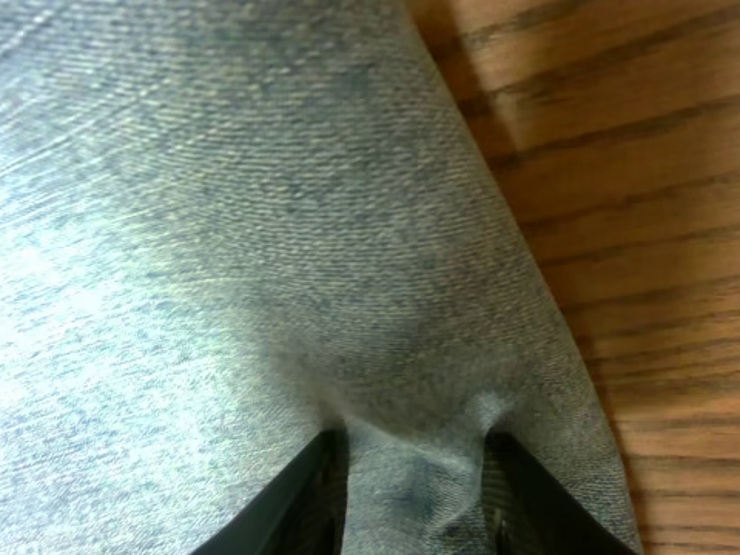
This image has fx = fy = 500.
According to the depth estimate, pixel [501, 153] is 7.4 cm from the camera.
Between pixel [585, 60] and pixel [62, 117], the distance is 7.6 cm.
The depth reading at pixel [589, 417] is 8.5 cm.
